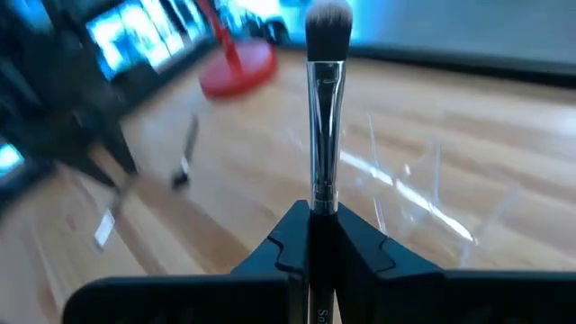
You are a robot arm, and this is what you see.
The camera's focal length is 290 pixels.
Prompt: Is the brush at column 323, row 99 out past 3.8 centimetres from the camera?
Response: Yep

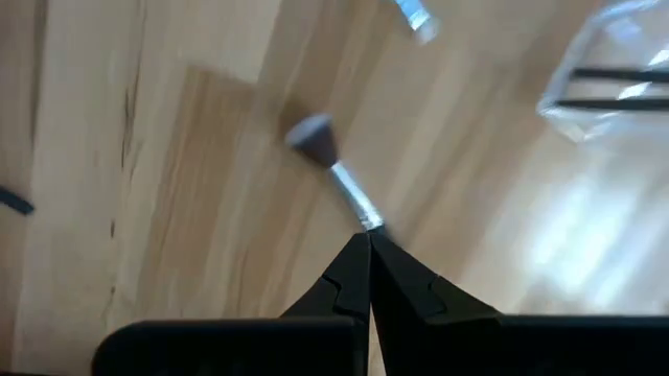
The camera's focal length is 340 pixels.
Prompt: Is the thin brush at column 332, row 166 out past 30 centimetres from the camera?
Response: Nope

